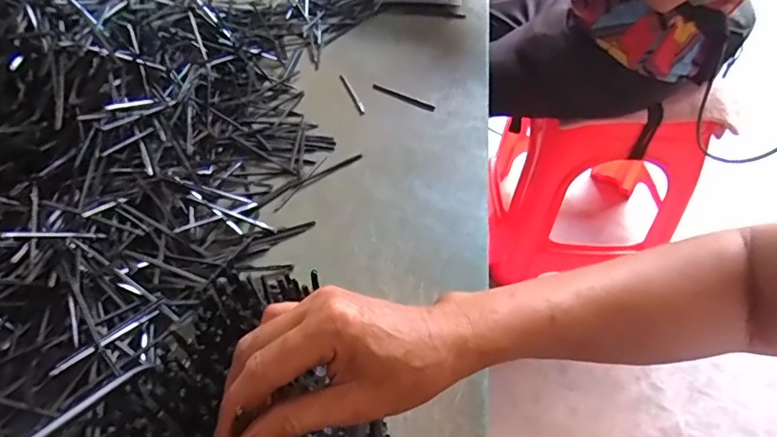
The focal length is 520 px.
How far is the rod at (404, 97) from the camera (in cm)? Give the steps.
Edges: (372, 86), (435, 109)
Actual size ≈ 9.0 cm
Apparent size = √((435 − 372)² + (109 − 86)²) = 67 px
Distance from the camera = focal length × actual size / apparent size = 520 × 9.0 / 67 = 69.9 cm
